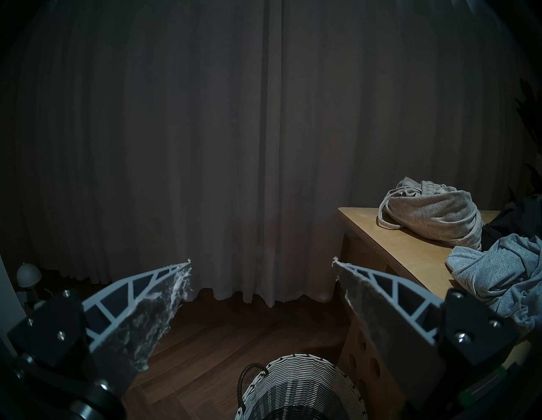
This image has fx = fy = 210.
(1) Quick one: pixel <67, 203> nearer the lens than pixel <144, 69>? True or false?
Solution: false
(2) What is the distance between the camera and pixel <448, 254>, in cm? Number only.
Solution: 30.2
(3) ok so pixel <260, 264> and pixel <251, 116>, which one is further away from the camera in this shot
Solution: pixel <260, 264>
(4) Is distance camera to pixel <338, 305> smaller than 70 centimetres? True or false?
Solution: false
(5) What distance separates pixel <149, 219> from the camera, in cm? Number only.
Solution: 107.8
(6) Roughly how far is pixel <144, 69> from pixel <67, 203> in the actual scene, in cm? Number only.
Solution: 93.3
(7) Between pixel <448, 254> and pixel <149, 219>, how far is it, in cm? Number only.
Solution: 122.7
